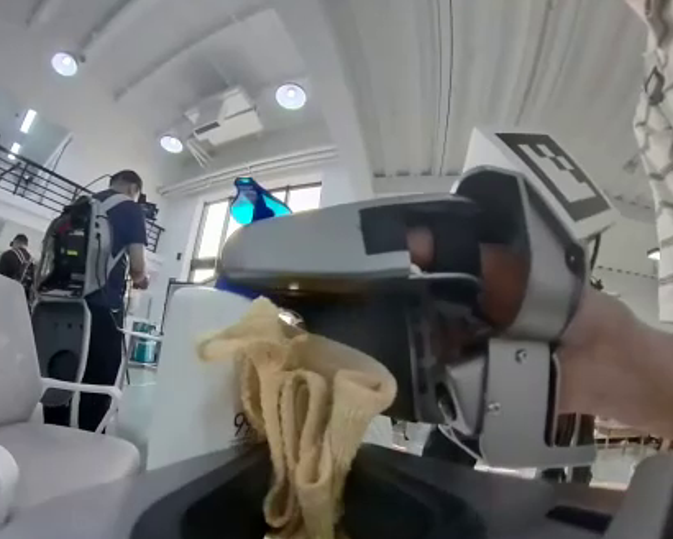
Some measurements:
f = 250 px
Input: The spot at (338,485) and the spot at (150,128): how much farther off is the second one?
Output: Something like 467 centimetres.
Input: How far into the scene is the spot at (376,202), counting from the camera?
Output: About 9 centimetres.
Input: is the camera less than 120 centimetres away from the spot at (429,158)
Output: no
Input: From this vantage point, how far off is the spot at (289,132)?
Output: It's about 517 centimetres away.
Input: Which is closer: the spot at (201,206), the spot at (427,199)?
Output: Looks like the spot at (427,199).
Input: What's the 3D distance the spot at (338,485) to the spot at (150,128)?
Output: Around 725 centimetres, point to point.
